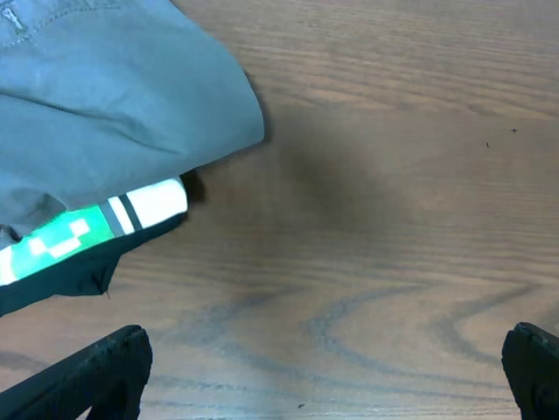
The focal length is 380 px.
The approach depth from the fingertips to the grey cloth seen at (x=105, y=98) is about 6.7in.
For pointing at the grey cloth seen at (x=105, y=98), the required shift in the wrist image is up.
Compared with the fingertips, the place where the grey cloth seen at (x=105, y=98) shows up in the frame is higher.
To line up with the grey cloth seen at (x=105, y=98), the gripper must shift left.
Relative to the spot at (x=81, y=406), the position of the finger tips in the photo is higher.
